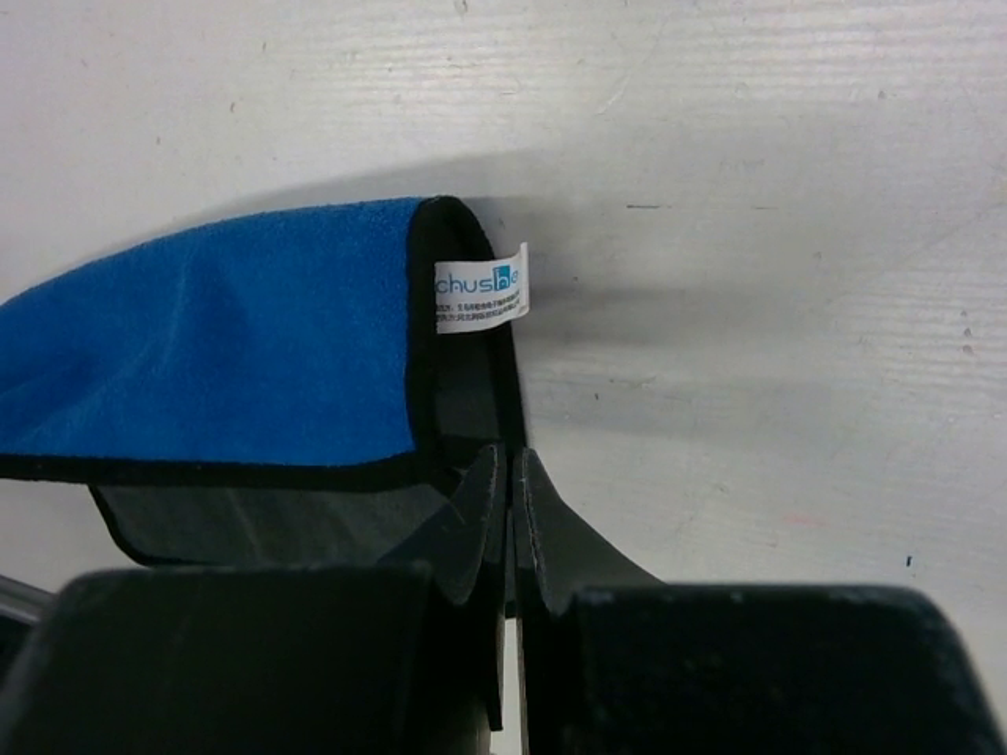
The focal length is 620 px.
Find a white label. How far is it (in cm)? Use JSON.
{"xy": [480, 293], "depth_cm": 17.7}
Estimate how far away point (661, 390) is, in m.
0.208
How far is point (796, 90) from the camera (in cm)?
16.1
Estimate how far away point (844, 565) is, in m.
0.206
